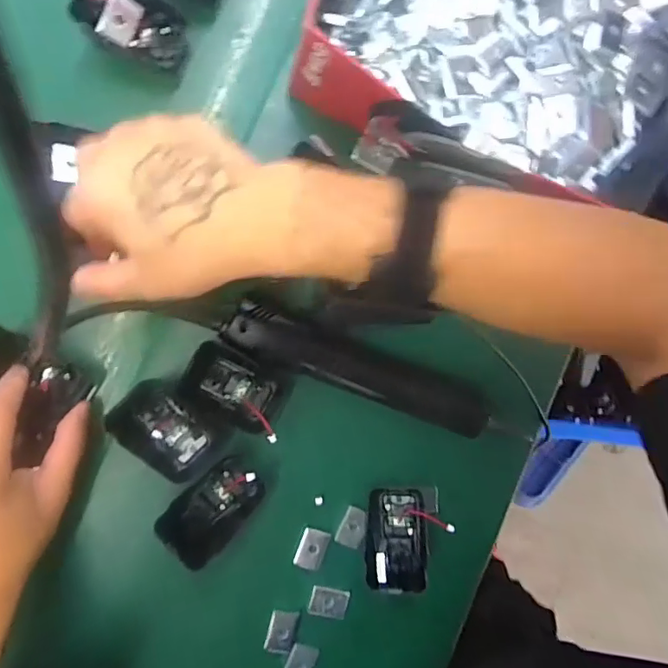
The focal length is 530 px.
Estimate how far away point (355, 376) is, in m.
0.351
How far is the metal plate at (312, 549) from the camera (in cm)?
38.8
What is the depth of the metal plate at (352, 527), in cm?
39.2
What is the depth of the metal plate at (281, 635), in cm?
38.3
